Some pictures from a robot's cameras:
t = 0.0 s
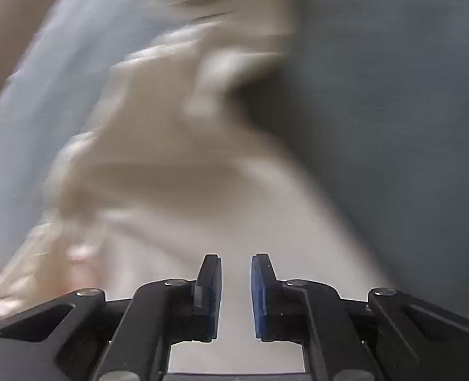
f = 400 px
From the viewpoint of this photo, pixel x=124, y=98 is 25cm away.
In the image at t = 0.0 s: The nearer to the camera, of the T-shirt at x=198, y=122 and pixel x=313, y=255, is pixel x=313, y=255.
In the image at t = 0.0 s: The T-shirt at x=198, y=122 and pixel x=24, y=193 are 37cm apart.
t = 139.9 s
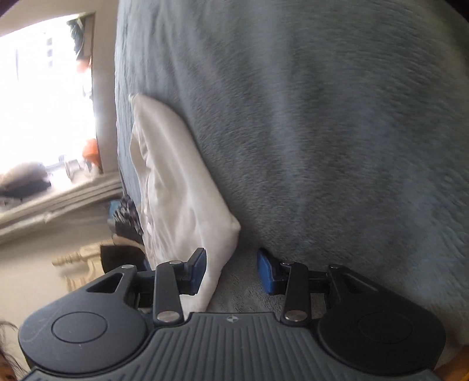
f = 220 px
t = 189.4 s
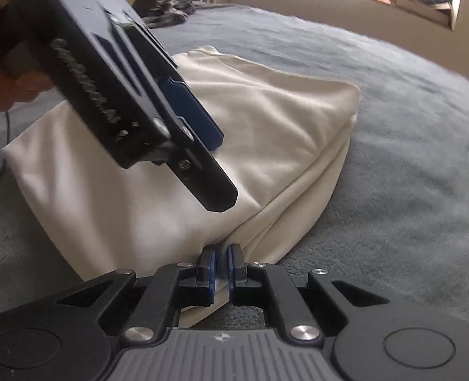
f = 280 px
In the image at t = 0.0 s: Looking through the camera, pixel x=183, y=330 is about 9cm away.
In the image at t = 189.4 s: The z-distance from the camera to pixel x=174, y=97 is 17cm.
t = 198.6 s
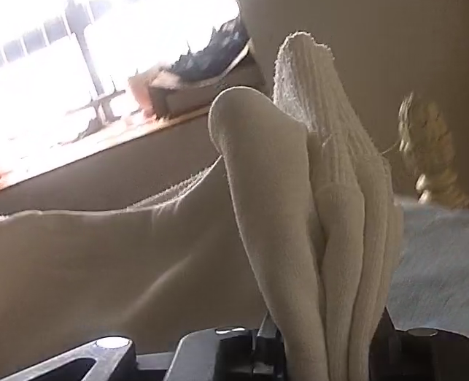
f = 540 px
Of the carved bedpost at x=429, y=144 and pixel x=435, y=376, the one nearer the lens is pixel x=435, y=376.
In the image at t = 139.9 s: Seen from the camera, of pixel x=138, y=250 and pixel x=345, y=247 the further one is pixel x=138, y=250.
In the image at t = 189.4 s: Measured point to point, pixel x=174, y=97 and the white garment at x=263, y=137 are 7cm apart.
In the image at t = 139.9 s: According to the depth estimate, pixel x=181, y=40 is 14cm from the camera.
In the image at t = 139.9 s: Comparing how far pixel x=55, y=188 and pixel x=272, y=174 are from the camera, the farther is pixel x=55, y=188.
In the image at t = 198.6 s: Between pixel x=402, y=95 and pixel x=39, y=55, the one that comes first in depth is pixel x=402, y=95.
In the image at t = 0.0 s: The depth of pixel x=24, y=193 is 50cm.
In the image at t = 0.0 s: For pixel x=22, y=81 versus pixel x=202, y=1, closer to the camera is pixel x=202, y=1.
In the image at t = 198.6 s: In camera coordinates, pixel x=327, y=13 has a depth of 134cm.
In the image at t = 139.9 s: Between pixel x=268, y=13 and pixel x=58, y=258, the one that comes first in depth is pixel x=268, y=13.
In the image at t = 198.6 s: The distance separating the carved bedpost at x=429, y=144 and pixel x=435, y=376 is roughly 73cm.
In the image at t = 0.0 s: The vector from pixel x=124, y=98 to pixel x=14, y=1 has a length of 125cm.
